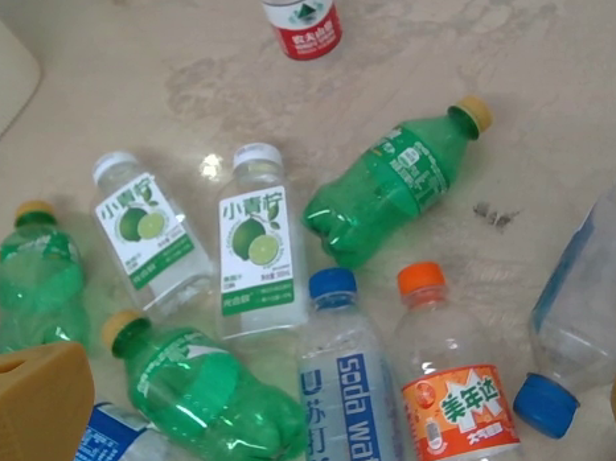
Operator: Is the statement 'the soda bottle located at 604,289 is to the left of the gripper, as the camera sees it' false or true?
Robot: False.
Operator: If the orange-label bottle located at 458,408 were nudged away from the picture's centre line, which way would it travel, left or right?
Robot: Right.
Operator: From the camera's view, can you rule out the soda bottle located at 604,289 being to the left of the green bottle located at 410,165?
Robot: Yes.
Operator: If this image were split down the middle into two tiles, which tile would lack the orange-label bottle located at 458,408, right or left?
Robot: Left.
